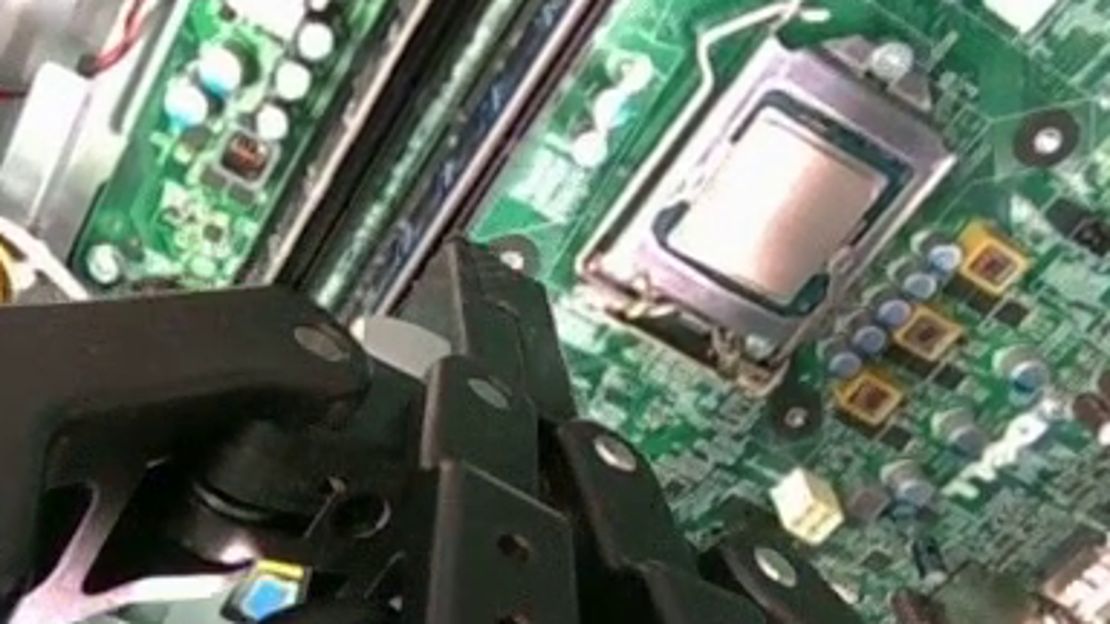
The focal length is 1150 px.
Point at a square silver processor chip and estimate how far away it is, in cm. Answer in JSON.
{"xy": [779, 186], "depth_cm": 22.1}
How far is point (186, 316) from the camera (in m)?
0.111
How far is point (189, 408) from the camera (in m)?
0.103
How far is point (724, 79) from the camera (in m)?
0.215
